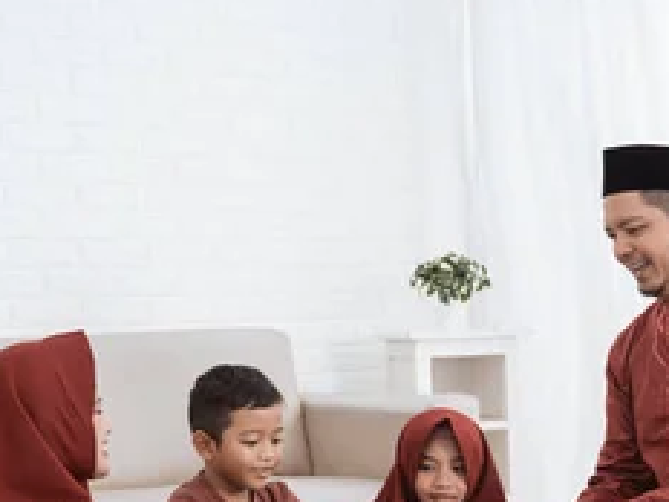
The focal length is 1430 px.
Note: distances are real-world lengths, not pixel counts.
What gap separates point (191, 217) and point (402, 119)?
91 centimetres

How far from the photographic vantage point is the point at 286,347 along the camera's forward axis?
4320 mm

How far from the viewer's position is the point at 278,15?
4.76 m

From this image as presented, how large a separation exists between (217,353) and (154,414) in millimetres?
290

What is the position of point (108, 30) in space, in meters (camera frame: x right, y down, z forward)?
(-0.69, -0.67, 4.40)

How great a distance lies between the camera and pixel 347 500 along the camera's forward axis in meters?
3.55

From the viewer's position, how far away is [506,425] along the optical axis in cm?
437

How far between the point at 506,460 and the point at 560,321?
0.52m

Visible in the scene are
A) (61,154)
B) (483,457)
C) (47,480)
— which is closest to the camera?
(47,480)

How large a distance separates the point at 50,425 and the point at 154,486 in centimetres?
182

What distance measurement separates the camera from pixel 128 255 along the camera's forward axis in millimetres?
4387

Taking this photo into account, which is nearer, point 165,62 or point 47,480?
point 47,480

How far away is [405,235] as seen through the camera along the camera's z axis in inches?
196

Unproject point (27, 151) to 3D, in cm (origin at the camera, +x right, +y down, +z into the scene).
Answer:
(-91, -29, 423)

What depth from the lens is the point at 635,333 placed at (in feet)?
9.90

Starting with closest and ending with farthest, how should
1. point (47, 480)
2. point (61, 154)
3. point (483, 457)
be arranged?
1. point (47, 480)
2. point (483, 457)
3. point (61, 154)

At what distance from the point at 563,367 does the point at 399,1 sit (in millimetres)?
1424

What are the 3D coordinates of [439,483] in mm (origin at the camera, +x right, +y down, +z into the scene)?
(211, 465, 2851)

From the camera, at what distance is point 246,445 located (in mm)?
2714

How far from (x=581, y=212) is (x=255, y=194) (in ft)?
3.41

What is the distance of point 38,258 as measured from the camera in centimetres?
423
